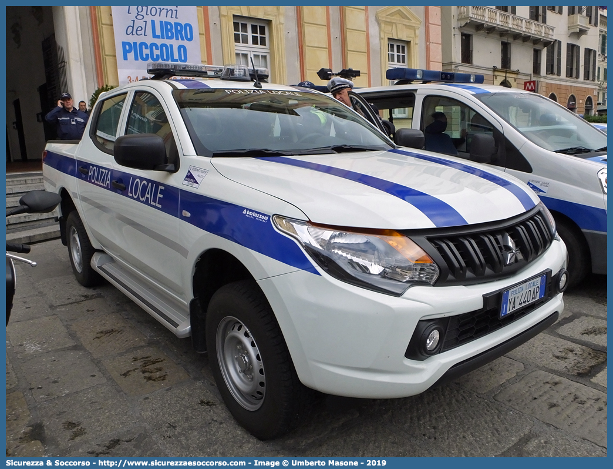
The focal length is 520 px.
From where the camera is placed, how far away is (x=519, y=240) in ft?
7.77

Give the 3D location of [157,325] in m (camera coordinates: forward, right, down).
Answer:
(3.93, -1.12, 0.68)

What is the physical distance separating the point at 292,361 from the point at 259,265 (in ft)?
1.38

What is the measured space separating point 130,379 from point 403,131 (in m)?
2.54

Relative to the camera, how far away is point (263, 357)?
2.22 meters

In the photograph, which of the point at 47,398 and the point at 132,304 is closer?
the point at 47,398

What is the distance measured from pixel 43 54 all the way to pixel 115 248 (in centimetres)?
1120

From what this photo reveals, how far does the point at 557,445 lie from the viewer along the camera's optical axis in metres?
2.38

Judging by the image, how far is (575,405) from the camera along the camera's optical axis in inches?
106

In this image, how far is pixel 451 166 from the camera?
294 centimetres

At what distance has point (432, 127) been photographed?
545cm

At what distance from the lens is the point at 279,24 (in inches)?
537

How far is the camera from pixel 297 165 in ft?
8.91

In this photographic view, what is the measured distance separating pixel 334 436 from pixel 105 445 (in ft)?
3.52

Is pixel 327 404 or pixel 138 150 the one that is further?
pixel 138 150

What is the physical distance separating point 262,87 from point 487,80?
2714 centimetres

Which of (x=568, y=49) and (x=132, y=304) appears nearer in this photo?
(x=132, y=304)

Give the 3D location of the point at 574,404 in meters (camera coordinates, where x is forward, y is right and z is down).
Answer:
(2.72, 1.39, 0.88)

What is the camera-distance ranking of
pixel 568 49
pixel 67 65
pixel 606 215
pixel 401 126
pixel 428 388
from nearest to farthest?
pixel 428 388 → pixel 606 215 → pixel 401 126 → pixel 67 65 → pixel 568 49

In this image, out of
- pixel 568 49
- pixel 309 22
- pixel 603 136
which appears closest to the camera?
pixel 603 136

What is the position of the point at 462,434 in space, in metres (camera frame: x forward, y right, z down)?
(2.48, 0.74, 0.95)

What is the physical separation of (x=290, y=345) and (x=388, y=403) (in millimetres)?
942

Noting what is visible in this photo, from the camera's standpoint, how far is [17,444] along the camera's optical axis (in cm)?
248
